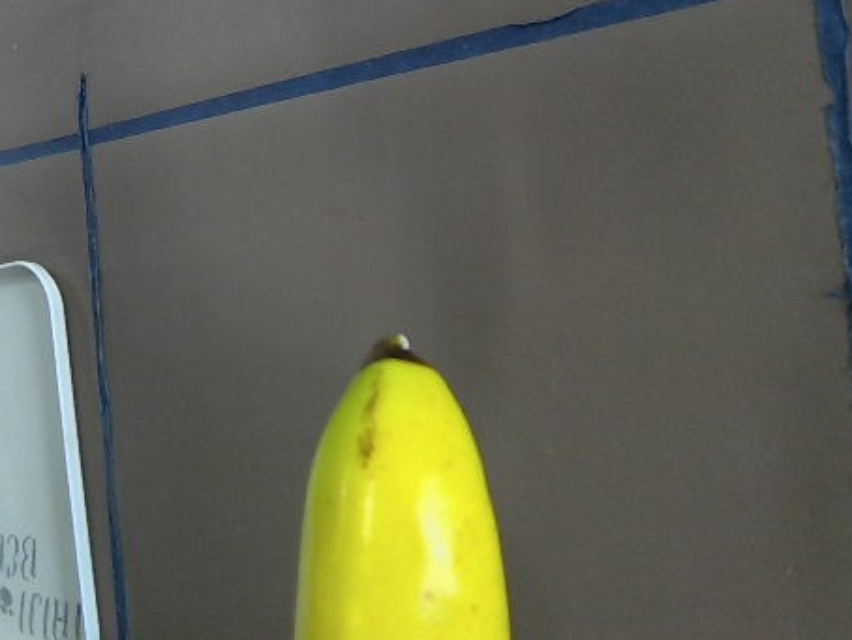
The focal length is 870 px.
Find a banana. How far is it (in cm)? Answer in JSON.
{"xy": [402, 569], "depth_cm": 14.2}
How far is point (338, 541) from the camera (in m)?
0.145
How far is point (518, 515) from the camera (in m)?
0.362
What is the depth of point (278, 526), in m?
0.446
